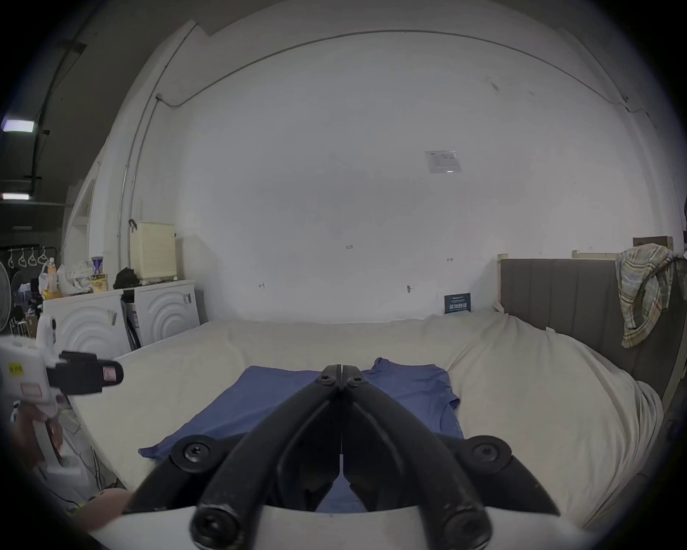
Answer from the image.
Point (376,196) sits 4.0 feet from the camera.
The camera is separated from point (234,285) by 4.8 feet.
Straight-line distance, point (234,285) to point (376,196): 3.9 feet.
